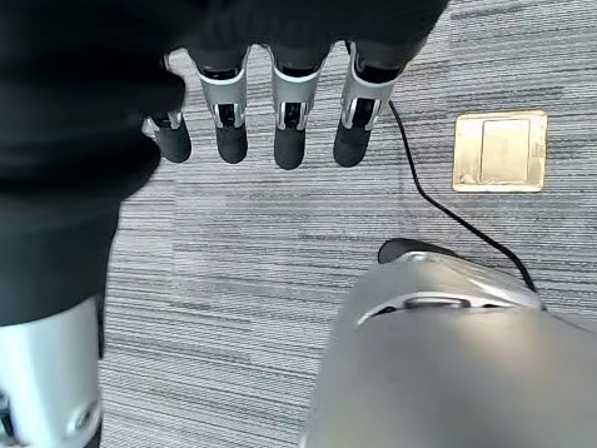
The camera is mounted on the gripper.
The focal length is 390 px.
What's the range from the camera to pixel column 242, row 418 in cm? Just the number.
63.0
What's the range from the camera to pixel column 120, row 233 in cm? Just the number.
71.3
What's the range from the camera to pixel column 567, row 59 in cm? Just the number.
55.3
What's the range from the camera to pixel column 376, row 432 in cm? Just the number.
10.0
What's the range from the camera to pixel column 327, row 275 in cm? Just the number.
59.9
